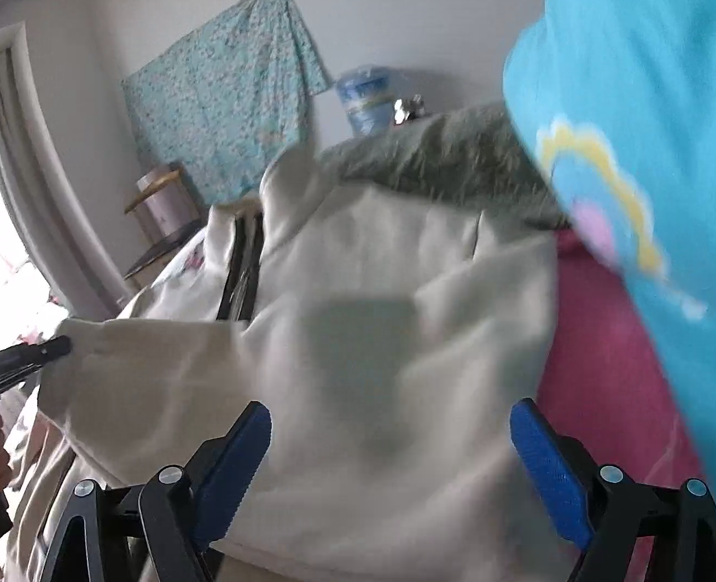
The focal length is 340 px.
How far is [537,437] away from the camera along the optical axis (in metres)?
0.09

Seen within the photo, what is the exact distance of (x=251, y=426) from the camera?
0.10 meters

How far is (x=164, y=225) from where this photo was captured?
1735 mm

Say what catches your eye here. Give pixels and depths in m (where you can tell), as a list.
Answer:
- turquoise cartoon-print blanket (682, 204)
- folded sleeve (150, 377)
- black zipper (243, 269): 0.341 m
- grey-green cover (453, 159)

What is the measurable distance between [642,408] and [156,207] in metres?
2.13

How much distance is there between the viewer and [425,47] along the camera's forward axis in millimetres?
1201

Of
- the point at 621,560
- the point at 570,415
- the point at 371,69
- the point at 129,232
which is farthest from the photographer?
the point at 129,232

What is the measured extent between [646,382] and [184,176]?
216.7 centimetres

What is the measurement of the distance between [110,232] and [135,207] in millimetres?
200

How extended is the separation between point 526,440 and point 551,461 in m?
0.02

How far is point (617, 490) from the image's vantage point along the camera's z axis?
5.2 centimetres

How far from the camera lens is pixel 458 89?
1.29 m

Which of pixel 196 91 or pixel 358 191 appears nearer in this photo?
pixel 358 191

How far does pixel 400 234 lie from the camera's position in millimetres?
298

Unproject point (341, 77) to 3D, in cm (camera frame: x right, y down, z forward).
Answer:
(-9.8, -101.1, 135.8)

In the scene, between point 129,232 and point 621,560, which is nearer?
point 621,560

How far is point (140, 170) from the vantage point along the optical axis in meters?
1.70

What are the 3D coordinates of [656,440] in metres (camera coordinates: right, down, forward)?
(0.148, 0.072, 0.105)
